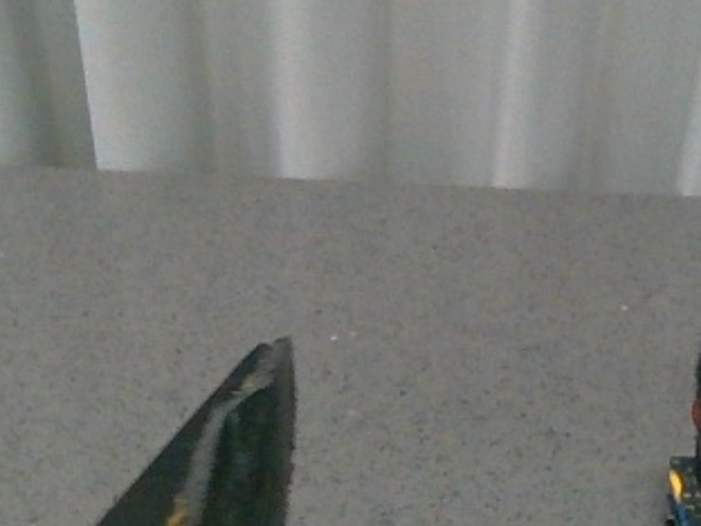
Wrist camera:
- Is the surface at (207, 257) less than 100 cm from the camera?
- yes
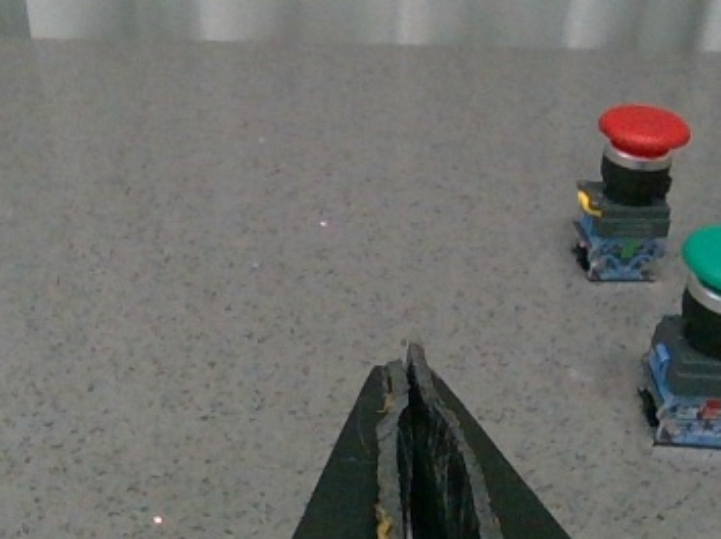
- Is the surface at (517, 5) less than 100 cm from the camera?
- yes
